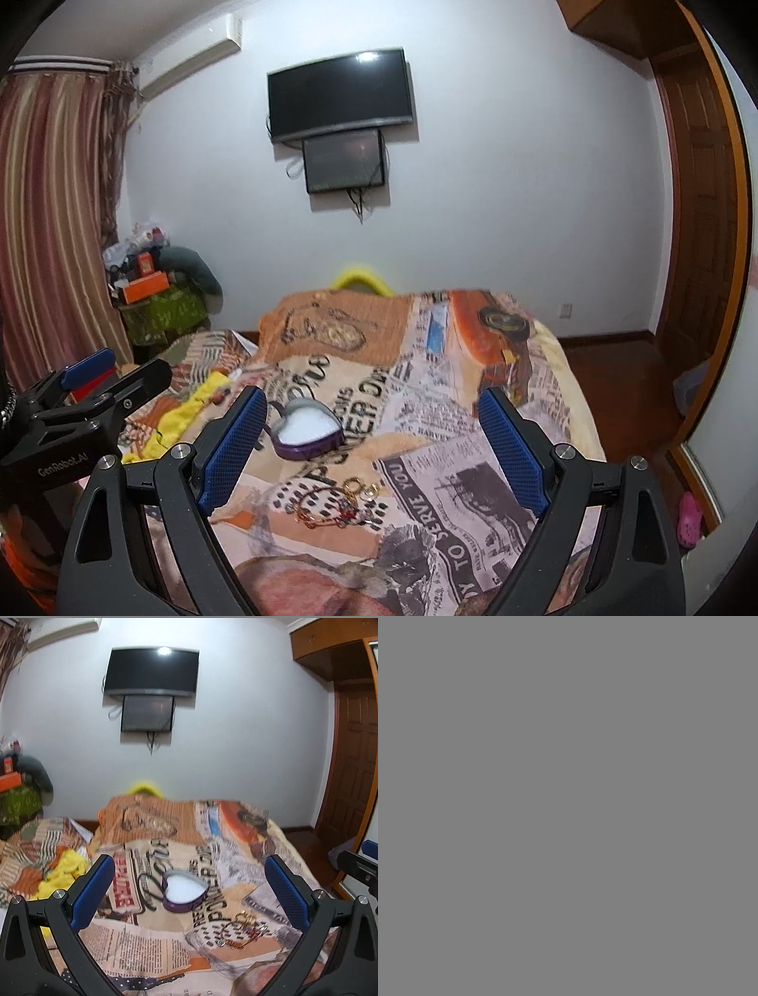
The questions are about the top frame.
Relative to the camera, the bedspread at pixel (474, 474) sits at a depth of 12.3 in.
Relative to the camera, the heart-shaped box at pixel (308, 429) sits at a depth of 15.5 in.
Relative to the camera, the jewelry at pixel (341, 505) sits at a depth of 10.2 in.
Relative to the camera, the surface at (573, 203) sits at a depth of 49.1 in.
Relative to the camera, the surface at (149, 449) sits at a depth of 18.6 in.
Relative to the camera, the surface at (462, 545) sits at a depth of 7.7 in.
